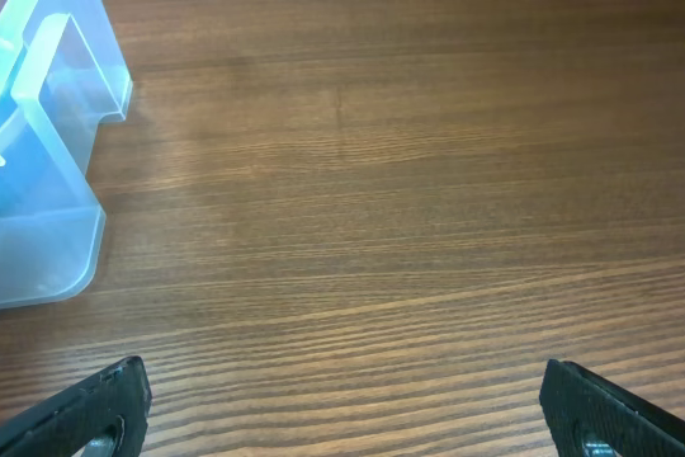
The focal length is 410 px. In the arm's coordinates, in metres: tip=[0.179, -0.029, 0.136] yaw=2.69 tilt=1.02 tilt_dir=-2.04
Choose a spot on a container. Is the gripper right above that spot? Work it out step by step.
Container: at (42, 78)
Going straight down, the gripper lands at: (346, 448)
Error right in the image ≈ -0.179 m
Error up in the image ≈ 0.174 m
Image right, in the arm's axes = (cos(yaw), sin(yaw)) = (cos(2.69), sin(2.69)) = (-0.900, 0.436)
Image up, in the arm's axes = (-sin(yaw), cos(yaw)) = (-0.436, -0.900)
Move = error right × image right + error up × image up = -0.179 × (-0.900, 0.436) + 0.174 × (-0.436, -0.900) = (0.085, -0.235) m
Goal = tip + move = (0.179, -0.029) + (0.085, -0.235) = (0.264, -0.264) m
Distance to move = √(0.085² + (-0.235)²) = 0.250 m
Lined up (within 0.02 m)? 0.250 ≥ 0.02, so no
